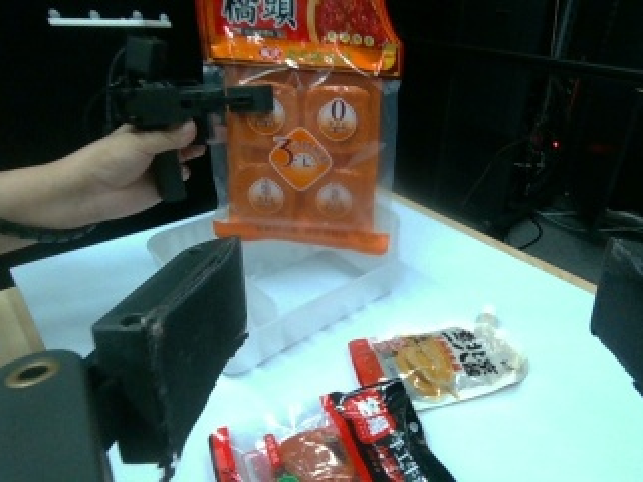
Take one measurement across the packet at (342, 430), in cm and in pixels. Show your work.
Physical span ≈ 15.8 cm
Endpoints: (216, 430), (422, 430)
Span in the image = 422 - 216 = 206 px
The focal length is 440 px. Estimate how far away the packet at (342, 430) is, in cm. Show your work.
Distance = focal length · physical span / span in the image = 440 · 15.8 / 206 = 33.7 cm
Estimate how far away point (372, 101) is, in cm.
42.0
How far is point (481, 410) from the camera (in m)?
0.374
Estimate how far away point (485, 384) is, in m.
0.389
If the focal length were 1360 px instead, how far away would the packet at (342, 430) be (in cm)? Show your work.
Distance = focal length · physical span / span in the image = 1360 · 15.8 / 206 = 104.3 cm
